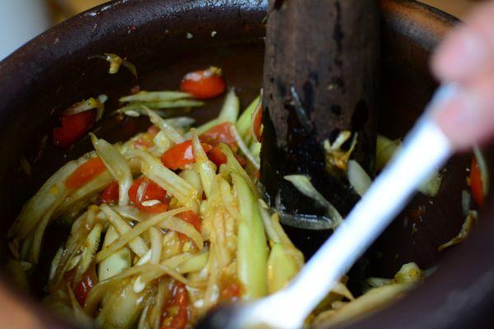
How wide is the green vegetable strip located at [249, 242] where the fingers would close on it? 1.3 centimetres
